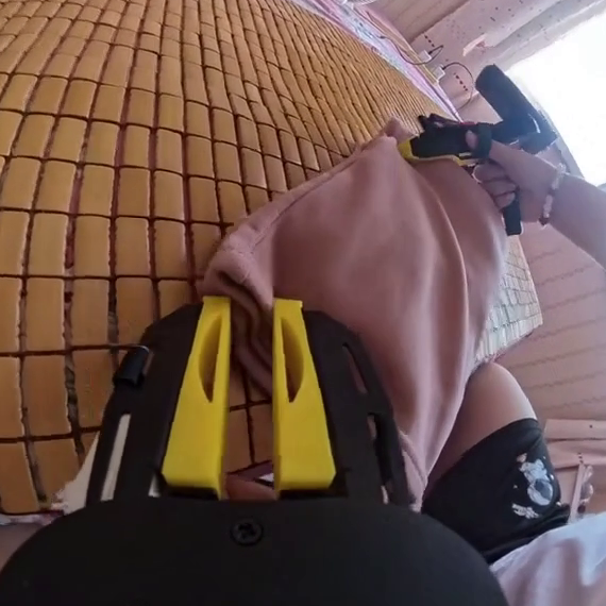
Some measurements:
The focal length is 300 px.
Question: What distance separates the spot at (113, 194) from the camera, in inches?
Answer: Approximately 6.5 in.

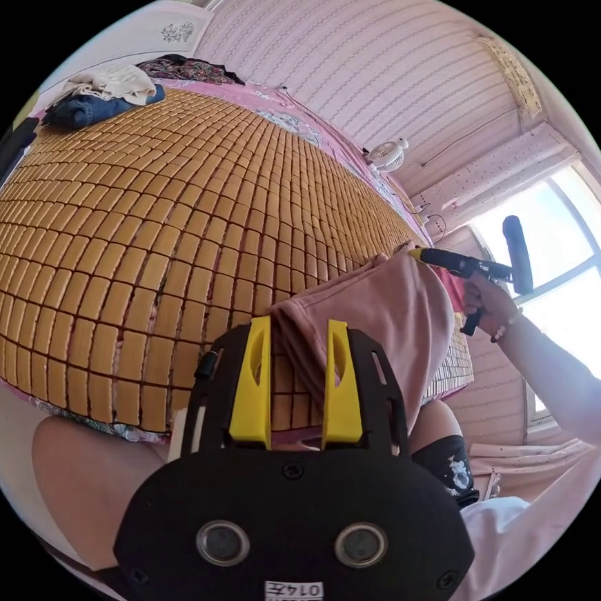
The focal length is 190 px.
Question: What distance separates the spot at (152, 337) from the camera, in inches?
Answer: Approximately 5.7 in.

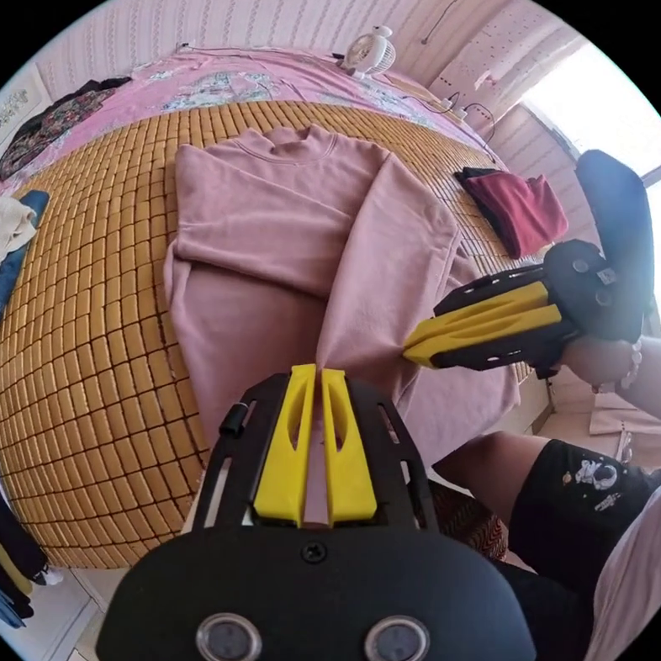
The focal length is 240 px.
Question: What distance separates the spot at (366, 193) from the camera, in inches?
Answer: Approximately 16.1 in.

